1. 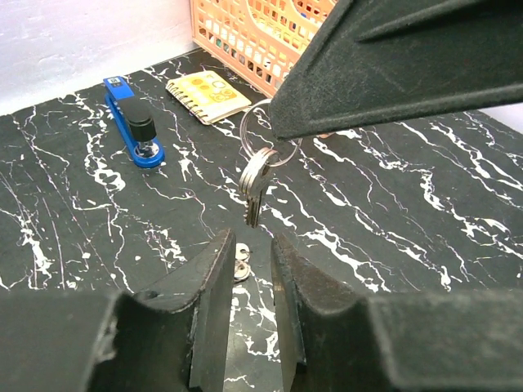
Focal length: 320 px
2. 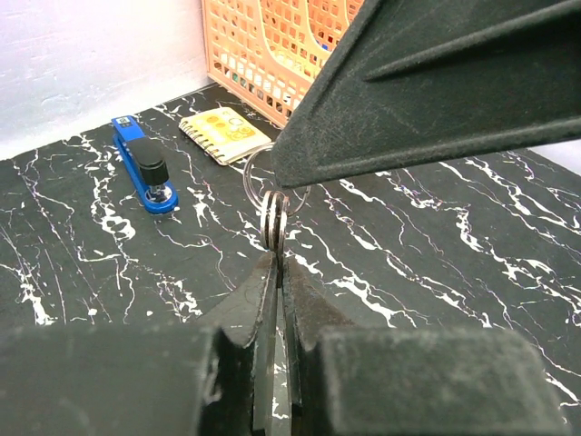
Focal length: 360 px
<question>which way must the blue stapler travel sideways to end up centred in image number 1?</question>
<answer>Right.</answer>
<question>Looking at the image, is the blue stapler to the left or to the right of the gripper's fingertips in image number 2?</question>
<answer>Left.</answer>
